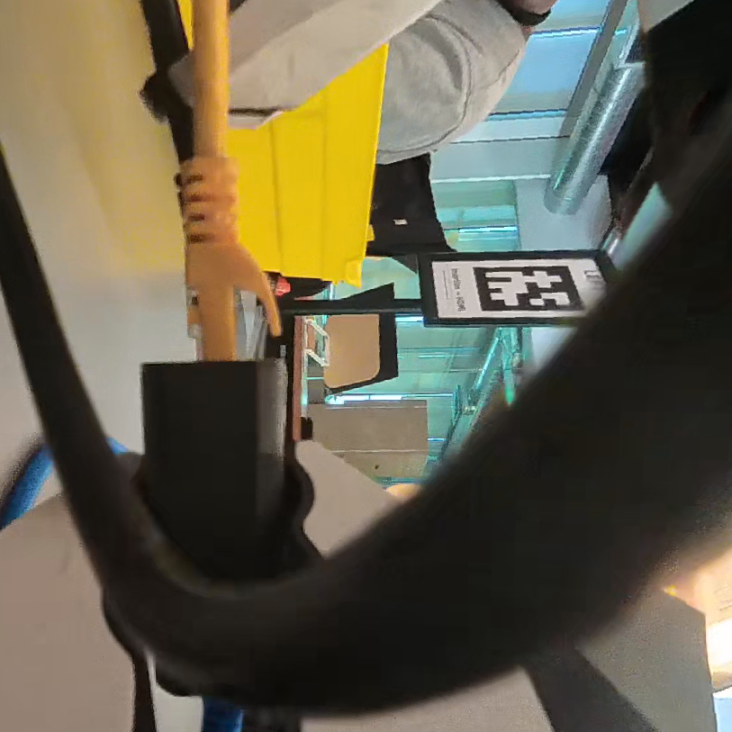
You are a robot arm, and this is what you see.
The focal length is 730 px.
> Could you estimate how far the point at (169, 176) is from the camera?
about 38.2 cm
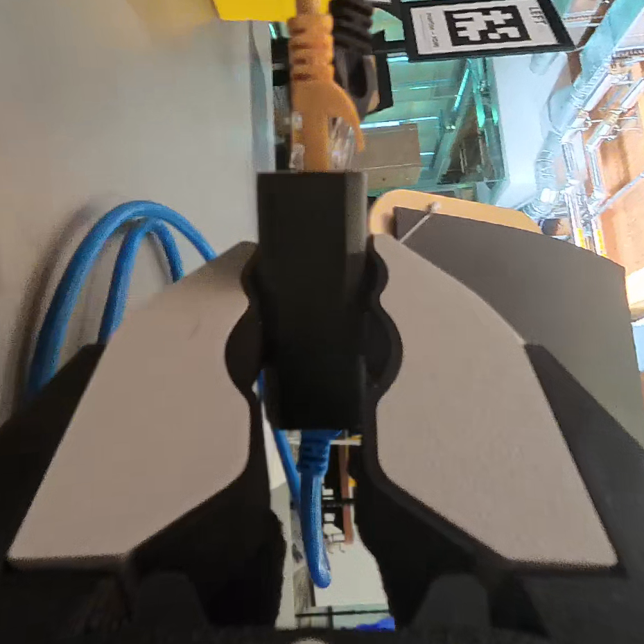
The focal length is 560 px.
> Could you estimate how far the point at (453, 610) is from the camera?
about 6.0 cm
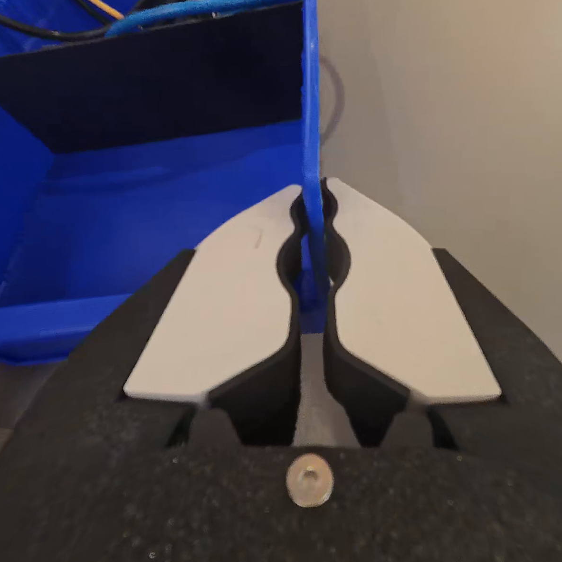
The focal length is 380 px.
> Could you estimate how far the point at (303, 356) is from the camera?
about 20.0 cm
